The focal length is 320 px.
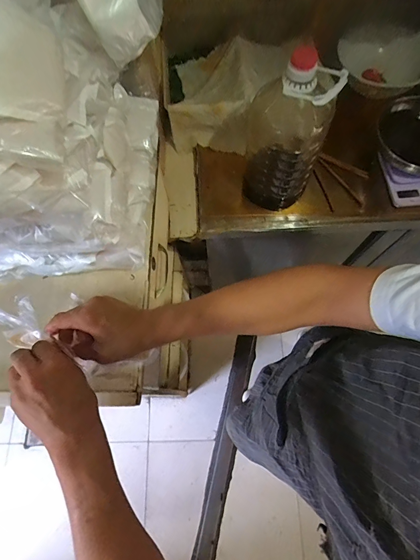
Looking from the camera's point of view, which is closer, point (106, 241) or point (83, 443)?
point (83, 443)

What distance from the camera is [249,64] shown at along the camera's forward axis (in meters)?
0.89

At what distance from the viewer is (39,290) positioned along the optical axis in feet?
1.71

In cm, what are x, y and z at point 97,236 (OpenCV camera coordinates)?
(-15.9, -6.2, 44.3)

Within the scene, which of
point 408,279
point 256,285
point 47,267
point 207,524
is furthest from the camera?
point 207,524

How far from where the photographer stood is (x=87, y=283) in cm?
52.8

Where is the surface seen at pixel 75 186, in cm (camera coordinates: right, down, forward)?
(-15.8, -11.0, 37.3)

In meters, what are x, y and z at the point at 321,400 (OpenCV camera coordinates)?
(0.142, 0.154, 0.402)

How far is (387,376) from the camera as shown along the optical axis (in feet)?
1.03

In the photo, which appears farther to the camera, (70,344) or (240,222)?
(240,222)

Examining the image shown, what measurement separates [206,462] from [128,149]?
4.181ft

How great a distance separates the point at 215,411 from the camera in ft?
4.57

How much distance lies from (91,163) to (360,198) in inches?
26.80

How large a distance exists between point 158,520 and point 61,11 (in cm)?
156.7

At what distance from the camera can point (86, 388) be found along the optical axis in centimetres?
35.6

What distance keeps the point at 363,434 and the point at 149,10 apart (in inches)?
23.49

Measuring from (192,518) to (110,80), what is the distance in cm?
148.6

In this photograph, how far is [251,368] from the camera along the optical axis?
1380 mm

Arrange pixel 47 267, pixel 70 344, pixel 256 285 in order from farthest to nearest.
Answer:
pixel 47 267 > pixel 70 344 > pixel 256 285

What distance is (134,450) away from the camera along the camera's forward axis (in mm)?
1351

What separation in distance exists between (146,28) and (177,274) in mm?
851

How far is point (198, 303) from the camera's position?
0.38m

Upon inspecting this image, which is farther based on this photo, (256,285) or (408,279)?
(256,285)
